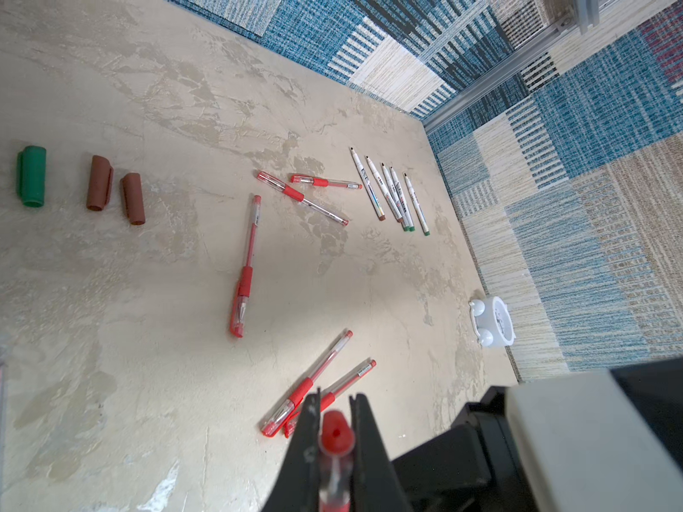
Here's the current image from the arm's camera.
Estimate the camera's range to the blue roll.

This photo doesn't show any blue roll.

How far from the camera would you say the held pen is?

The estimated depth of the held pen from the camera is 78mm.

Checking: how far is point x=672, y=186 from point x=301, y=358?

The segment joining point x=672, y=186 and point x=301, y=358 has a length of 728mm.

